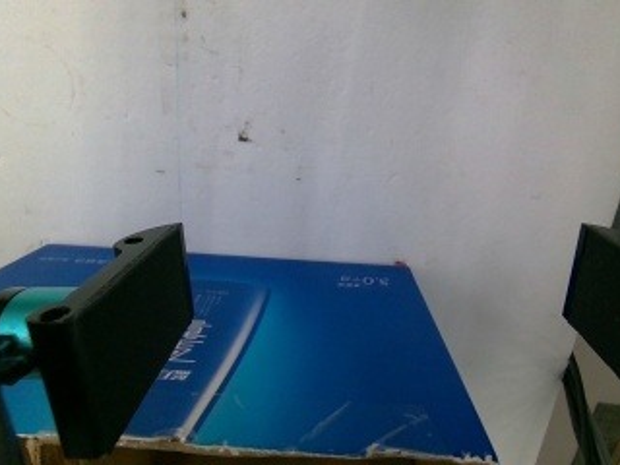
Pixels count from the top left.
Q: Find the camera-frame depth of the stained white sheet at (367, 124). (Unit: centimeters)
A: 26.2
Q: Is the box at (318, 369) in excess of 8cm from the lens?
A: yes
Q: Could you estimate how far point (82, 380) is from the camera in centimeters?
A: 6.7
